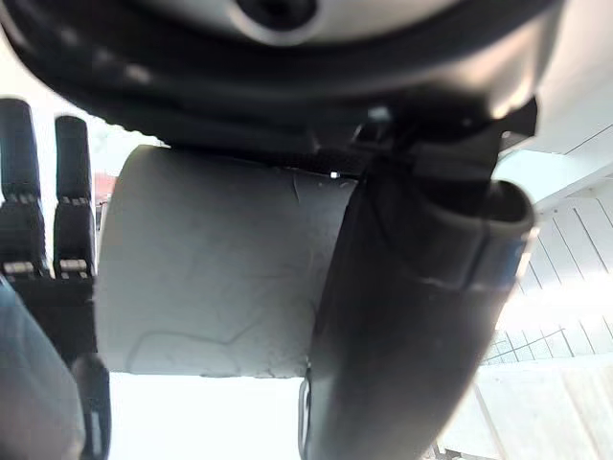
What depth would a depth sensor at the camera report for the spot at [68, 42]? (in m) Digits only.
0.044
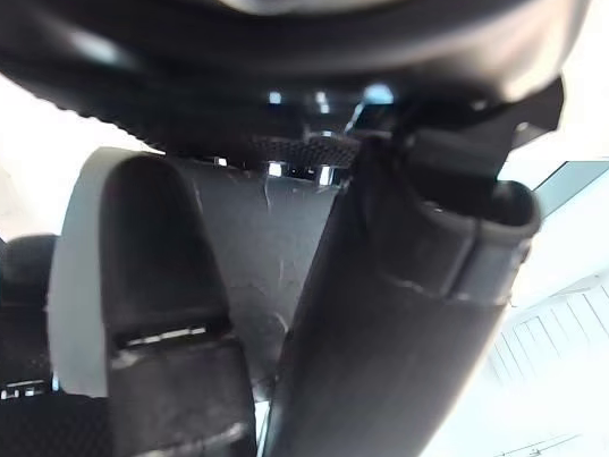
What depth would a depth sensor at the camera report for the spot at [346, 389]? (in m) Digits only.
0.065
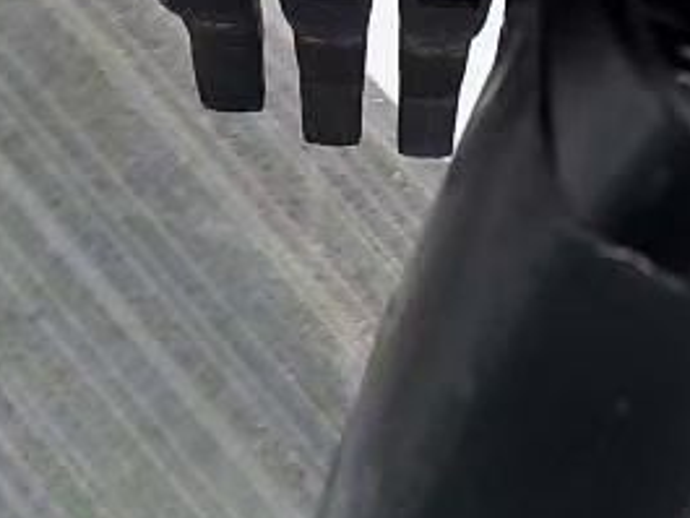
What depth would a depth sensor at the camera report for the spot at [621, 355]? (in m) Digits only.
0.063
